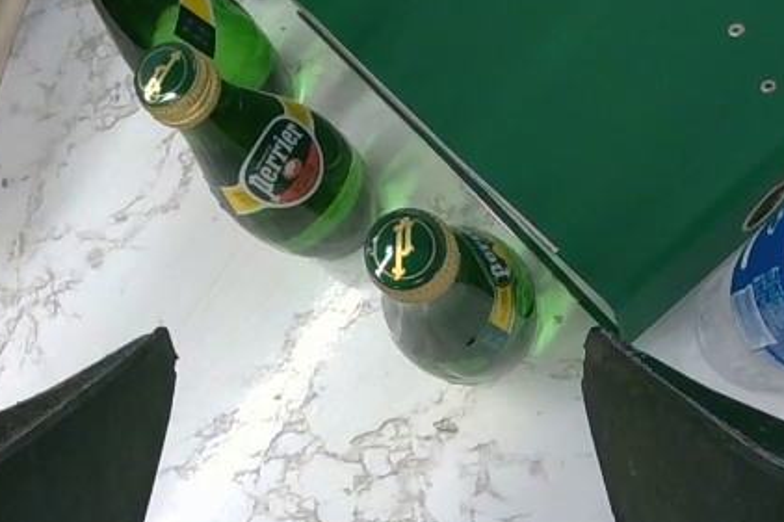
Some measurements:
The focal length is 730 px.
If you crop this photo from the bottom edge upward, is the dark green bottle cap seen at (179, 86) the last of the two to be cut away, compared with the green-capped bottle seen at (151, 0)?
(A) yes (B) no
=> B
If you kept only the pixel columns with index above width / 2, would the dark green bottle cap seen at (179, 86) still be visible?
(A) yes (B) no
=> B
